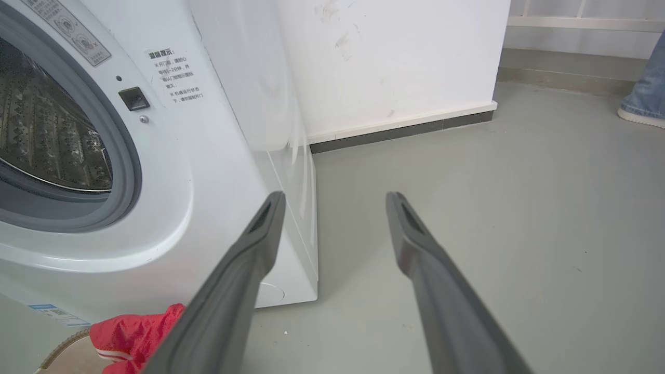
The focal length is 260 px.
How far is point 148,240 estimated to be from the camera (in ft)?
1.325

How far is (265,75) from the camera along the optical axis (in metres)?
0.427

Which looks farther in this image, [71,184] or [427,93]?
[427,93]

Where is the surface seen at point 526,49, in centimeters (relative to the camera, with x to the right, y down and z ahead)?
(99.6, -68.8, 127.6)

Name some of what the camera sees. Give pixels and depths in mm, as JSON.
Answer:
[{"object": "clothes", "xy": [135, 333], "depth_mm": 430}, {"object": "dark skirting", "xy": [404, 129], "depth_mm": 946}]

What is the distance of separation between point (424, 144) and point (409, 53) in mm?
303

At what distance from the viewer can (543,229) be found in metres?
0.571

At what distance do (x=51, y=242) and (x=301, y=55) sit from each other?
0.717 metres

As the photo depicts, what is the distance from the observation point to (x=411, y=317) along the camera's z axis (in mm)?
492

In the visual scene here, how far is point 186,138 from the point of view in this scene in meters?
0.270

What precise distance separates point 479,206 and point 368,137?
1.513 ft

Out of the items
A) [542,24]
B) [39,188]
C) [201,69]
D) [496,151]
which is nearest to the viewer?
[201,69]

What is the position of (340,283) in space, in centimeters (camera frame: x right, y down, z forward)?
(2.2, 22.0, 57.4)

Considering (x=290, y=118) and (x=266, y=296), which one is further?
(x=290, y=118)

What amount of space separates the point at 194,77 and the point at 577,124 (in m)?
1.114

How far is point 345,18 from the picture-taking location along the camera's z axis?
0.714 meters

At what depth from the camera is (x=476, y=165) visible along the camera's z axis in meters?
0.772

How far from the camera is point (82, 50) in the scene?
229 mm
